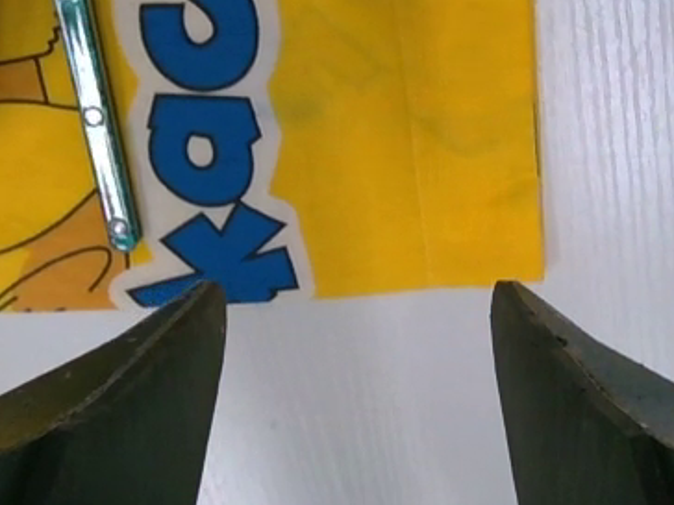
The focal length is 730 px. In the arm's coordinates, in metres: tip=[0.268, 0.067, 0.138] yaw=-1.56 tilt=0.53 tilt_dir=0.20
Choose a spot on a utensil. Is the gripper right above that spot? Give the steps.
Utensil: pixel (84, 56)
Where the gripper would land: (398, 129)
Error right in the image ≈ -0.114 m
Error up in the image ≈ 0.025 m
Image right, in the arm's axes = (cos(yaw), sin(yaw)) = (cos(-1.56), sin(-1.56)) = (0.011, -1.000)
Image up, in the arm's axes = (-sin(yaw), cos(yaw)) = (1.000, 0.011)
Move = error right × image right + error up × image up = -0.114 × (0.011, -1.000) + 0.025 × (1.000, 0.011) = (0.024, 0.114) m
New position = tip + move = (0.268, 0.067) + (0.024, 0.114) = (0.292, 0.181) m
Distance to move = √(0.024² + 0.114²) = 0.116 m
Lined up (within 0.02 m)? 0.116 ≥ 0.02, so no
